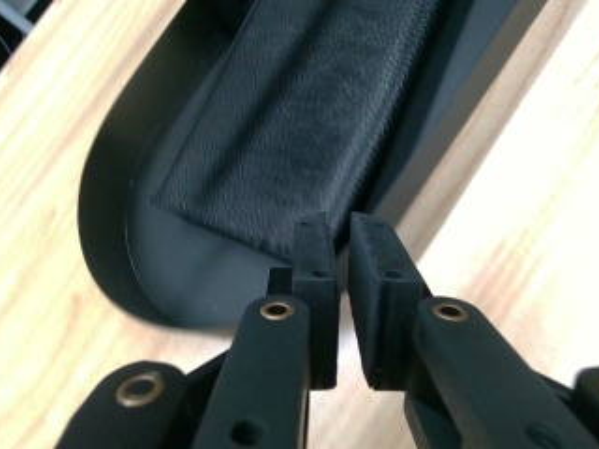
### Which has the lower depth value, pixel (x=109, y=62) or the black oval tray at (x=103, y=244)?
the black oval tray at (x=103, y=244)

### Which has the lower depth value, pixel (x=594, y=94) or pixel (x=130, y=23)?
pixel (x=594, y=94)

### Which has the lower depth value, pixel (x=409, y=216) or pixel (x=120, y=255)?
pixel (x=409, y=216)

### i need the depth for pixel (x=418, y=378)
7.5 cm

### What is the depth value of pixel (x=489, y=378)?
5.6 cm

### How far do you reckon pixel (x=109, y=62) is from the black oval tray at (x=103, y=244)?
15.5 cm

